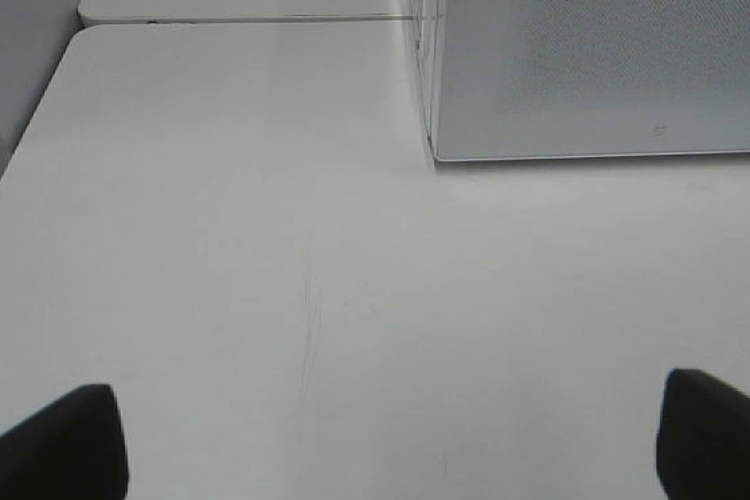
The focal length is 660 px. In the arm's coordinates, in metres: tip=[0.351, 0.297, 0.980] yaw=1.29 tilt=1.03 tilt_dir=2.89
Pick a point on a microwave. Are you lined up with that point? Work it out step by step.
Microwave: pixel (543, 62)
Spot straight below the gripper: below the picture
Error right in the picture ≈ 0.102 m
Error up in the picture ≈ 0.367 m
Picture right, in the arm's axes = (cos(yaw), sin(yaw)) = (cos(1.29), sin(1.29)) = (0.277, 0.961)
Picture up, in the arm's axes = (-sin(yaw), cos(yaw)) = (-0.961, 0.277)
Move = error right * picture right + error up * picture up = 0.102 * (0.277, 0.961) + 0.367 * (-0.961, 0.277) = (-0.324, 0.200) m
New position = tip + move = (0.351, 0.297) + (-0.324, 0.200) = (0.027, 0.497) m
Length of the move = sqrt((-0.324)^2 + 0.200^2) = 0.381 m
Lined up (within 0.02 m)? 0.381 >= 0.02, so no
